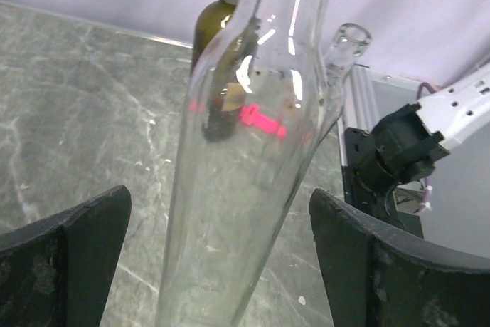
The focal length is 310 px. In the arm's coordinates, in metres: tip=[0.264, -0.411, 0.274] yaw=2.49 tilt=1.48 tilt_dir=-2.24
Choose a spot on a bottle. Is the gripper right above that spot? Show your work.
Bottle: at (216, 13)
Going straight down, the gripper lands at: (188, 294)
Offset right in the picture ≈ -0.004 m
Offset up in the picture ≈ 0.236 m
Picture right, in the arm's axes = (cos(yaw), sin(yaw)) = (cos(2.49), sin(2.49)) = (-0.795, 0.606)
Picture up, in the arm's axes = (-sin(yaw), cos(yaw)) = (-0.606, -0.795)
Move = offset right × picture right + offset up × picture up = -0.004 × (-0.795, 0.606) + 0.236 × (-0.606, -0.795) = (-0.140, -0.190) m
New position = tip + move = (0.264, -0.411) + (-0.140, -0.190) = (0.124, -0.601) m
Distance to move = √((-0.140)² + (-0.190)²) = 0.236 m
Lined up (within 0.02 m)? 0.236 ≥ 0.02, so no
